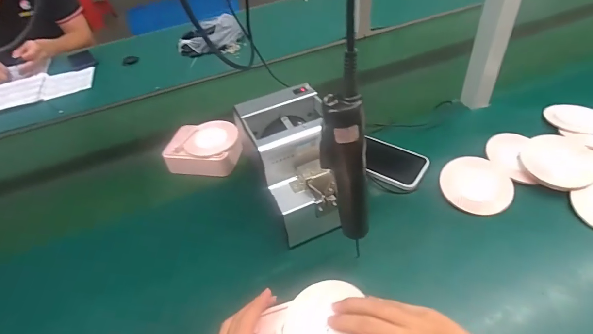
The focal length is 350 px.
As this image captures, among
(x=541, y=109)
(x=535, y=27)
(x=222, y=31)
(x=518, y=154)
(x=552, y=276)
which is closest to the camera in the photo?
(x=552, y=276)

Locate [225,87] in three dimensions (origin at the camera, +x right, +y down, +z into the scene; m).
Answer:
(-0.188, -0.211, 0.933)

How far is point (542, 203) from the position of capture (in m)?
0.509

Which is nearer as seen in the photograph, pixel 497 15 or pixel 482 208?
pixel 482 208

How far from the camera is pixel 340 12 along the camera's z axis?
108.9cm

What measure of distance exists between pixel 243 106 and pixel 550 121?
53.8cm

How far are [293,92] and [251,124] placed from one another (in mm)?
81

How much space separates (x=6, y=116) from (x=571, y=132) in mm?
1180

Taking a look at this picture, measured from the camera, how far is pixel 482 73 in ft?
2.085

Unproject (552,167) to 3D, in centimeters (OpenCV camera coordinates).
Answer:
(38.5, 0.1, 52.7)

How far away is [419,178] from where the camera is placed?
559 mm

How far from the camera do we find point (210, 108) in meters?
0.930

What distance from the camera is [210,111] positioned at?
933 millimetres

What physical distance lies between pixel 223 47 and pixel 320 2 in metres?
0.338

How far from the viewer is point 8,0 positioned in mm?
1038

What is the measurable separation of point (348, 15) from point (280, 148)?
22.1 centimetres

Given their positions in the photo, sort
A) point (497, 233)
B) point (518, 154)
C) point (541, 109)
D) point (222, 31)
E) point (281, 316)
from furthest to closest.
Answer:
point (222, 31), point (541, 109), point (518, 154), point (497, 233), point (281, 316)

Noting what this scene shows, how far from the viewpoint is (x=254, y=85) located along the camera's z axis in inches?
37.19

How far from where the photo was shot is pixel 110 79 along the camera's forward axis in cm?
95.7

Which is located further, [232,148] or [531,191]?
[232,148]

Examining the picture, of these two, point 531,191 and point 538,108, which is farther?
point 538,108

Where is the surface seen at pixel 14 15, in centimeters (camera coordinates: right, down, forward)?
(-85.5, -46.0, 106.6)

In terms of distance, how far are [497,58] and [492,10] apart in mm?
87
